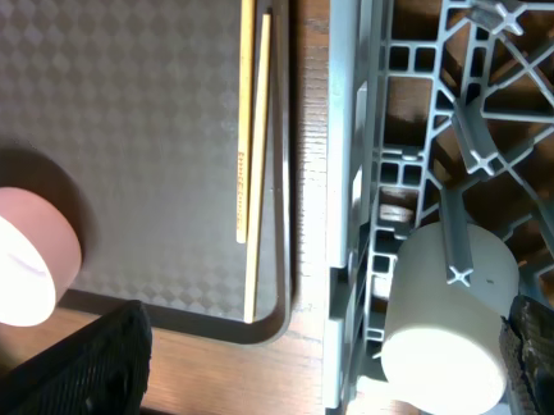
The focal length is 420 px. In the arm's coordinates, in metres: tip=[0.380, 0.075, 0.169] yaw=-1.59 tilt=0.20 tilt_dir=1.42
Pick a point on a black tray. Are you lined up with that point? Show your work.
Black tray: at (77, 45)
Spot straight below the gripper: (370, 160)
Gap right in the picture ≈ -0.206 m
Gap up in the picture ≈ 0.045 m
Picture right, in the arm's axes = (cos(yaw), sin(yaw)) = (cos(-1.59), sin(-1.59)) = (-0.019, -1.000)
Picture up, in the arm's axes = (-sin(yaw), cos(yaw)) = (1.000, -0.019)
Move = gap right × picture right + gap up × picture up = -0.206 × (-0.019, -1.000) + 0.045 × (1.000, -0.019) = (0.049, 0.205) m
Target = tip + move = (0.380, 0.075) + (0.049, 0.205) = (0.429, 0.280) m
Distance to move = √(0.049² + 0.205²) = 0.211 m
Lined up (within 0.02 m)? 0.211 ≥ 0.02, so no
